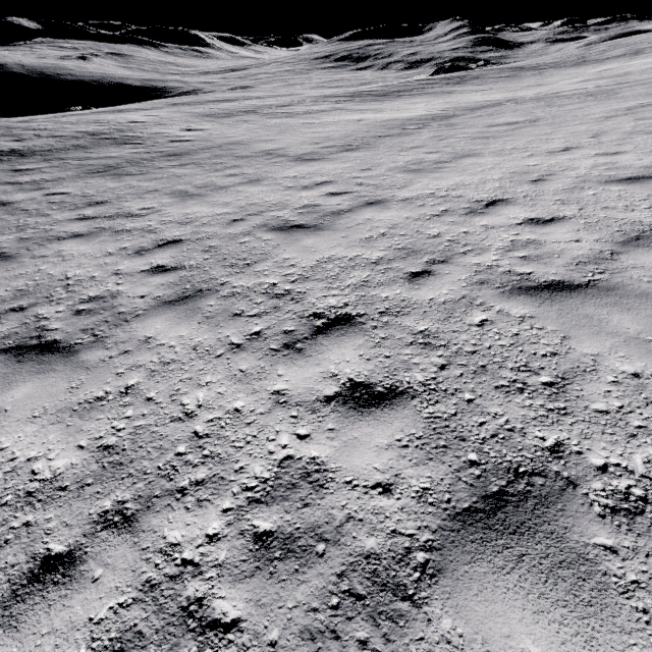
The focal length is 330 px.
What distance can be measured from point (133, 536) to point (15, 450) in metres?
1.56

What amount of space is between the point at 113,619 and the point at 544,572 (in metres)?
2.27

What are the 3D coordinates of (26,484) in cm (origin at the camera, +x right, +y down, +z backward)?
(-225, 119, -246)

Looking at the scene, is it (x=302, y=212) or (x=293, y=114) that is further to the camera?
(x=293, y=114)

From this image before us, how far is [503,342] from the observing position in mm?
2947

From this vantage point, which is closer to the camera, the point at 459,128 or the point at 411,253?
the point at 411,253

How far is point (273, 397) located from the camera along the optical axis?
2.83 meters

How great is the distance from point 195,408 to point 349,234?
12.3ft

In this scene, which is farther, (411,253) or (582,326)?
(411,253)

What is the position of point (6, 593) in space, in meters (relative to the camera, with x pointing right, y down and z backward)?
(-1.86, 1.56, -1.90)

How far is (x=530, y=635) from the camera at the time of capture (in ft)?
4.89

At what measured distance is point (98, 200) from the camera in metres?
8.59

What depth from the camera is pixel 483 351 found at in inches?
114

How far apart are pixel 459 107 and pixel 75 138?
798 inches

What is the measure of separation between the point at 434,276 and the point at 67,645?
4.18 m

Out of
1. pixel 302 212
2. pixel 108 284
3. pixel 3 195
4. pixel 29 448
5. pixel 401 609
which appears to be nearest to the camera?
pixel 401 609

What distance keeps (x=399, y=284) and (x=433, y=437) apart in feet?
6.84

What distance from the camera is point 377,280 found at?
13.5 feet

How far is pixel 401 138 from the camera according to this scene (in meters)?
11.9

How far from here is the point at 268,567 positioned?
72.1 inches

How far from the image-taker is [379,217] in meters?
5.88

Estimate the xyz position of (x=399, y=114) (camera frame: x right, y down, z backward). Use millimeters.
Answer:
(4000, -11449, -17656)

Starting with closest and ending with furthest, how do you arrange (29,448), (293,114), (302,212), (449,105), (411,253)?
(29,448)
(411,253)
(302,212)
(449,105)
(293,114)
